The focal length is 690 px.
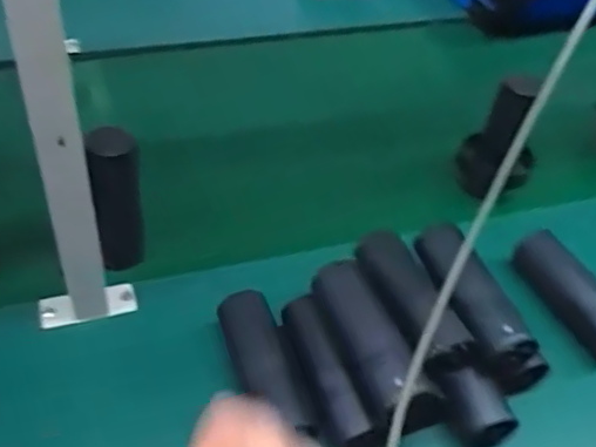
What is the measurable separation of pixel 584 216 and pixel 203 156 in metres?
0.54

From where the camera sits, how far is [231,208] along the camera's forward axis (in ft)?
3.02

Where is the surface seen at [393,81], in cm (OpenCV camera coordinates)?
(18.9, -28.1, 137.6)

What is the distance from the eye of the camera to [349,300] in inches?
26.71

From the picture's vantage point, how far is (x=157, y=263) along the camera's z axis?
819 millimetres

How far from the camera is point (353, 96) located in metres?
1.40

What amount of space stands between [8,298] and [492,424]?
0.52m

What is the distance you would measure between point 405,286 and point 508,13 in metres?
0.80

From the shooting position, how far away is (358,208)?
969 millimetres

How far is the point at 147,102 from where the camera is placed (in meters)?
1.27

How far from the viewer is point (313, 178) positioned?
38.48 inches

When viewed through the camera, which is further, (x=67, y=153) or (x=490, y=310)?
(x=490, y=310)

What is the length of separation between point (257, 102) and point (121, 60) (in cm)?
31.5

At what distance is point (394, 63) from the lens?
4.441ft

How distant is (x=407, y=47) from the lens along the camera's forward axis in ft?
4.36

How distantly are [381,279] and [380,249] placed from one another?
1.54 inches

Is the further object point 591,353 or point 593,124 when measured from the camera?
point 593,124

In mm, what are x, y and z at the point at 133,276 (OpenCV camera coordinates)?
(-192, 61, 794)

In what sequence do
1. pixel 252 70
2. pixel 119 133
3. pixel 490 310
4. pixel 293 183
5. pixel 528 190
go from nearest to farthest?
pixel 490 310 → pixel 119 133 → pixel 293 183 → pixel 528 190 → pixel 252 70

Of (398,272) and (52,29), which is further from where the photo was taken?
(398,272)

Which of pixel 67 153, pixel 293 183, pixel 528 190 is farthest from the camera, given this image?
pixel 528 190

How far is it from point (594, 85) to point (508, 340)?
111.9 centimetres

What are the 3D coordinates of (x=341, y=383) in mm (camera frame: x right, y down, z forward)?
(42, 152, 657)
